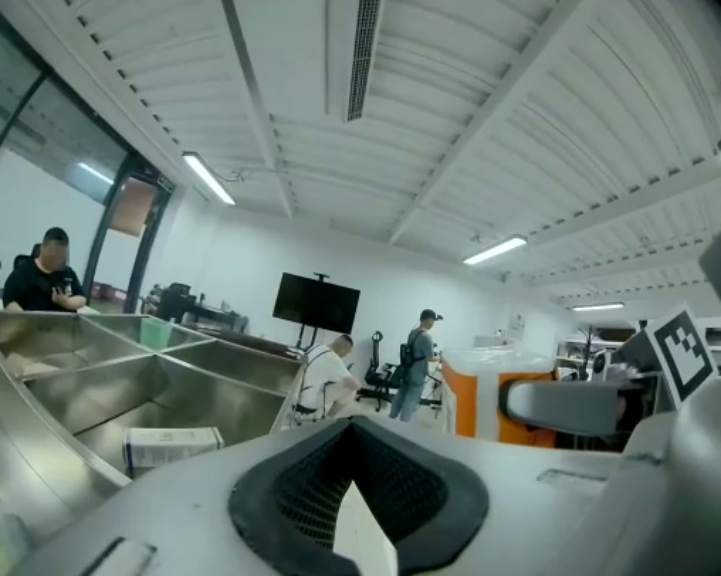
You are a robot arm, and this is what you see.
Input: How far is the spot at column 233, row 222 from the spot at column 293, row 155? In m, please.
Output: 1.82
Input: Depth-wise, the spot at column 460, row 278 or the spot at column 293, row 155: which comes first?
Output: spot at column 293, row 155
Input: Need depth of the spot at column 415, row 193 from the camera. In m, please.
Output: 2.53
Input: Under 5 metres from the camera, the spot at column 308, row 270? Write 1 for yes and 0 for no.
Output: 1
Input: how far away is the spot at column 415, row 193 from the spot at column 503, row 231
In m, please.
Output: 1.41
